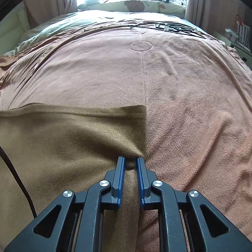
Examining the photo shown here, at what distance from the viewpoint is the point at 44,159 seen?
136mm

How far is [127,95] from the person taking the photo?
0.19 meters

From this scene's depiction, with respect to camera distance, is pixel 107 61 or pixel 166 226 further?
pixel 107 61

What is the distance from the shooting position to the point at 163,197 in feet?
0.22

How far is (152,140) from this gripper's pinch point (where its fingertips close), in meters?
0.04

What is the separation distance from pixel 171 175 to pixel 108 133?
0.09 meters

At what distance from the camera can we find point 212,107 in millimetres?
172

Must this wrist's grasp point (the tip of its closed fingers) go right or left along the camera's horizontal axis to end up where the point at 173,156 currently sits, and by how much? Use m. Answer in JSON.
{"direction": "right", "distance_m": 0.049}

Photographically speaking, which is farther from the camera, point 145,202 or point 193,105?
point 193,105

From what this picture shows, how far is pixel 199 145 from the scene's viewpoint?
0.14 m

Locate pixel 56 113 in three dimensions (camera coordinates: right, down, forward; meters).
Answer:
(-0.102, -0.019, 0.161)

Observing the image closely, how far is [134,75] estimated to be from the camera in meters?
0.22

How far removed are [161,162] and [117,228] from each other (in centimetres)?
9.0

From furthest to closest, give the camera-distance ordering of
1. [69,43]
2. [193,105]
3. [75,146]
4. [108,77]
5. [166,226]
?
1. [69,43]
2. [108,77]
3. [193,105]
4. [75,146]
5. [166,226]

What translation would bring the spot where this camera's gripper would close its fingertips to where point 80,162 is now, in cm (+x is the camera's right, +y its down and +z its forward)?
(-5.9, 0.1, 0.2)

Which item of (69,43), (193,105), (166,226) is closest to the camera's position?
(166,226)

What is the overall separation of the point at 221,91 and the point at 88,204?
0.28 meters

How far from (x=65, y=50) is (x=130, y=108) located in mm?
370

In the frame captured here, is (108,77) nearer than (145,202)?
No

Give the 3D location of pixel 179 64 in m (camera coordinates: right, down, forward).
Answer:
(0.116, -0.137, 0.228)

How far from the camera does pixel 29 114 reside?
15.6 centimetres

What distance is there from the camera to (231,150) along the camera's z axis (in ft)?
0.43

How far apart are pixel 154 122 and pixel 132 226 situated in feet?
0.44

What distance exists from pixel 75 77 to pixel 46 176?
20.6 centimetres

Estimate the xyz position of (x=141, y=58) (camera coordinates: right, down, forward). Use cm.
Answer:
(3.3, -15.4, 24.8)

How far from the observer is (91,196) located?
68 millimetres

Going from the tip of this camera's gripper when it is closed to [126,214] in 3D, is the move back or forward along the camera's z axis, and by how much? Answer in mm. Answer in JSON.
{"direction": "back", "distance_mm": 24}
